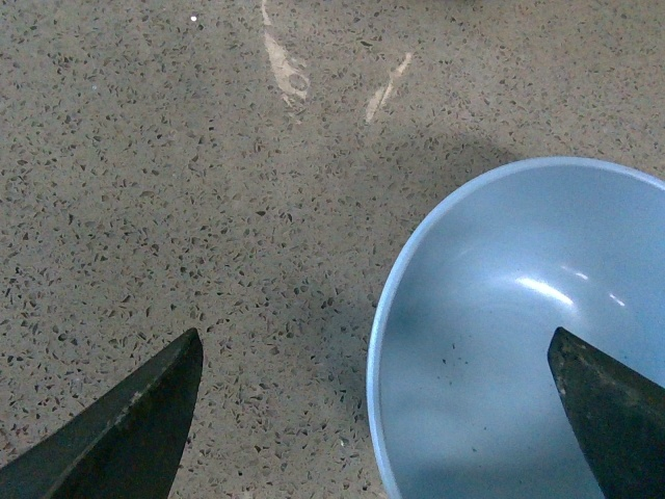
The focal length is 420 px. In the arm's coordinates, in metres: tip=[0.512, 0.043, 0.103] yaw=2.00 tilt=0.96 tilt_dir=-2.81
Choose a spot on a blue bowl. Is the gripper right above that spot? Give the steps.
Blue bowl: at (548, 243)
Going straight down, the gripper lands at: (368, 342)
Error right in the image ≈ 0.078 m
Error up in the image ≈ 0.048 m
Image right, in the arm's axes = (cos(yaw), sin(yaw)) = (cos(2.00), sin(2.00)) = (-0.416, 0.909)
Image up, in the arm's axes = (-sin(yaw), cos(yaw)) = (-0.909, -0.416)
Move = error right × image right + error up × image up = 0.078 × (-0.416, 0.909) + 0.048 × (-0.909, -0.416) = (-0.076, 0.051) m
Goal = tip + move = (0.512, 0.043) + (-0.076, 0.051) = (0.436, 0.094) m
Distance to move = √((-0.076)² + 0.051²) = 0.092 m
Lined up (within 0.02 m)? 0.092 ≥ 0.02, so no
